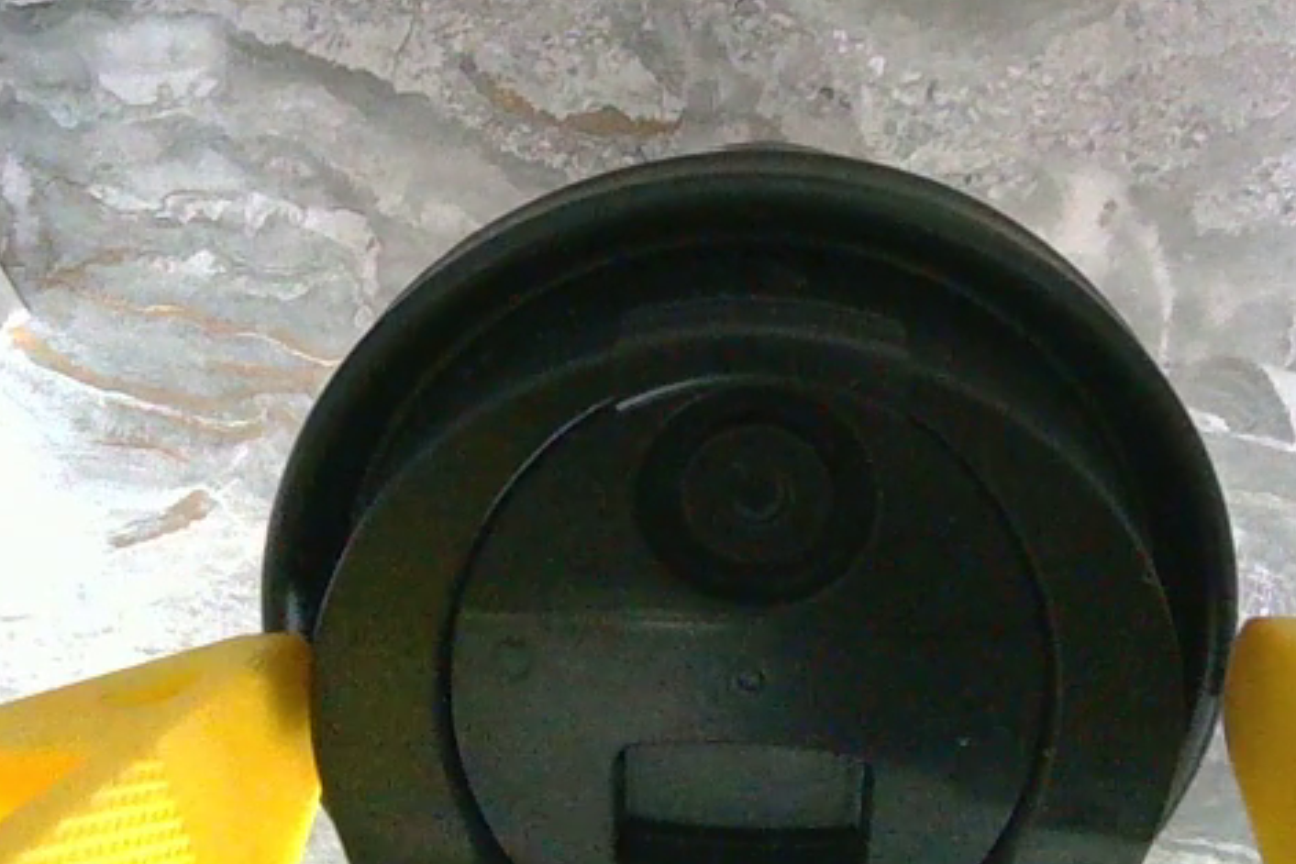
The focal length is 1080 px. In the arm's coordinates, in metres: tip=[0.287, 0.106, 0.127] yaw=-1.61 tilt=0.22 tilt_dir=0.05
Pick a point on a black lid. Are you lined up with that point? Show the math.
Black lid: pixel (758, 524)
Spot straight below the gripper: (778, 680)
Gap right in the picture ≈ -0.002 m
Gap up in the picture ≈ 0.018 m
Picture right, in the arm's axes = (cos(yaw), sin(yaw)) = (cos(-1.61), sin(-1.61)) = (-0.039, -0.999)
Picture up, in the arm's axes = (-sin(yaw), cos(yaw)) = (0.999, -0.039)
Move = gap right × picture right + gap up × picture up = -0.002 × (-0.039, -0.999) + 0.018 × (0.999, -0.039) = (0.018, 0.001) m
New position = tip + move = (0.287, 0.106) + (0.018, 0.001) = (0.305, 0.107) m
Length of the move = √(0.018² + 0.001²) = 0.018 m
Lined up (within 0.02 m)? 0.018 < 0.02, so yes
